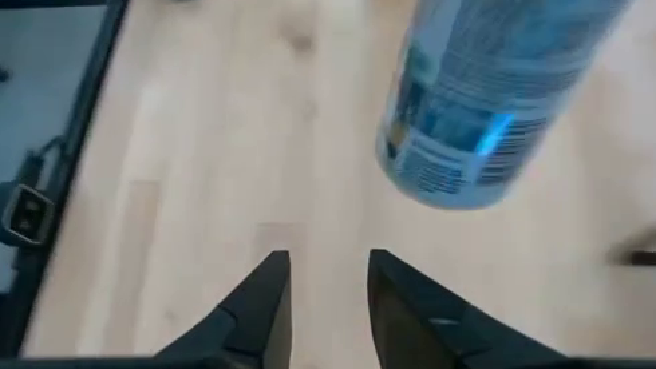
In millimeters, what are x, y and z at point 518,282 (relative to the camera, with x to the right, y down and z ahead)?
(150, 78, 355)

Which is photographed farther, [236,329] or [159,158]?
[159,158]

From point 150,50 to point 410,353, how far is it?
502 mm

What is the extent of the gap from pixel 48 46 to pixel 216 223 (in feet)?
5.691

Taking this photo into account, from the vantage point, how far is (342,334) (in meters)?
0.337

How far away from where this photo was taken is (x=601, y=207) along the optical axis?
15.11 inches

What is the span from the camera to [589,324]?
1.113 ft

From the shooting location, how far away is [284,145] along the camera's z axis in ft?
1.383

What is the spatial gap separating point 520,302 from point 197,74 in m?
0.380

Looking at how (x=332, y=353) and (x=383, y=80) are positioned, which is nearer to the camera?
(x=332, y=353)

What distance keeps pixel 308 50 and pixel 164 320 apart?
0.313 metres

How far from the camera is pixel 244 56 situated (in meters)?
0.478

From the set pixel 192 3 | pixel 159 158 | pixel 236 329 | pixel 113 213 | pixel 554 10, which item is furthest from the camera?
pixel 192 3

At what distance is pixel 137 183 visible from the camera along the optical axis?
1.330ft

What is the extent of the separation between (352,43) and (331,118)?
102mm

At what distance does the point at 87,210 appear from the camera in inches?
15.49

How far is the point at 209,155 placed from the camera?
1.371 ft

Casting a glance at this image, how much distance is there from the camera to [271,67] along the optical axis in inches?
18.46

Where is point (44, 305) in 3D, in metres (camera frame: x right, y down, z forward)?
(-0.246, 0.105, 0.352)

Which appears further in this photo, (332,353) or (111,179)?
(111,179)

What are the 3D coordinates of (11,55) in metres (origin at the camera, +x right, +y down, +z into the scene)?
(-1.263, -0.518, 1.644)

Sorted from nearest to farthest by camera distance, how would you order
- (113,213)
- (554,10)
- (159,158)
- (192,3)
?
(554,10)
(113,213)
(159,158)
(192,3)
